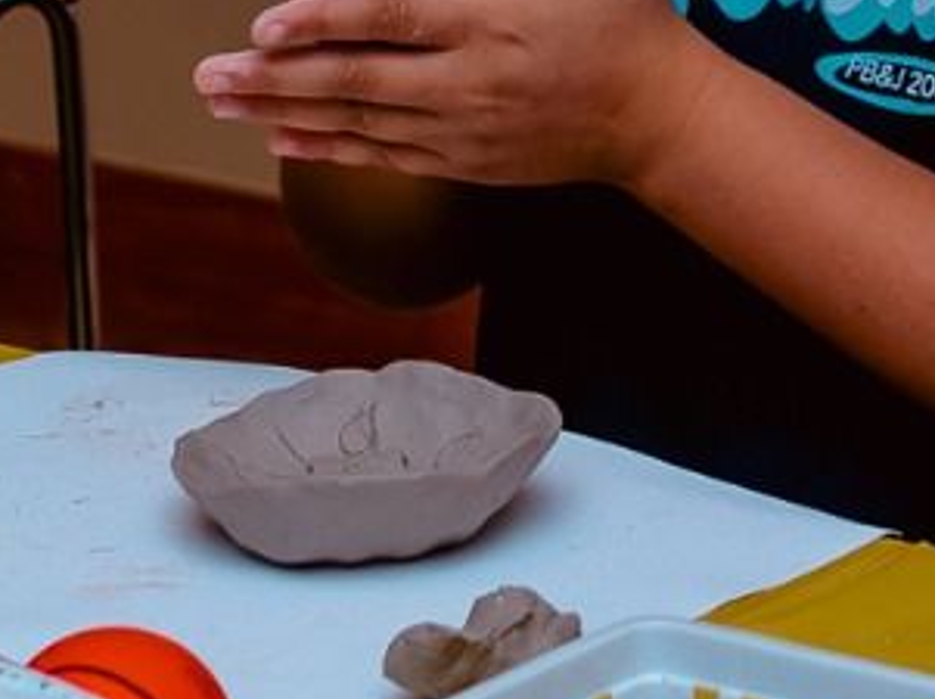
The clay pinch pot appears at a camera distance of 1.30 metres.
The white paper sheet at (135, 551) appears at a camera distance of 1.31 metres.
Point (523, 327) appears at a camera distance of 1.61 metres.
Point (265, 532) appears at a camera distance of 1.30 metres.
